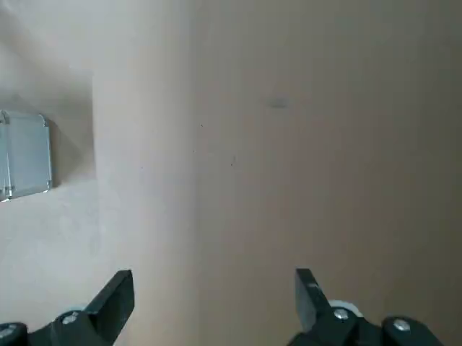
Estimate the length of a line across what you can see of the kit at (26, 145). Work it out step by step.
Physical size ≈ 15.6 cm
Edges: (26, 113), (26, 195)
Size in the image = 195 - 113 = 82 px
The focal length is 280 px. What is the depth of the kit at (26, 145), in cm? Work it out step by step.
Distance = focal length * physical size / size in the image = 280 * 15.6 / 82 = 53.3 cm
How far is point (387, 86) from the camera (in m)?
0.565
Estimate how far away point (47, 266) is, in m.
0.627
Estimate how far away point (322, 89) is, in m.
0.570
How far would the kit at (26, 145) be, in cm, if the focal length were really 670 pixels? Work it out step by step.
Distance = focal length * physical size / size in the image = 670 * 15.6 / 82 = 127.5 cm
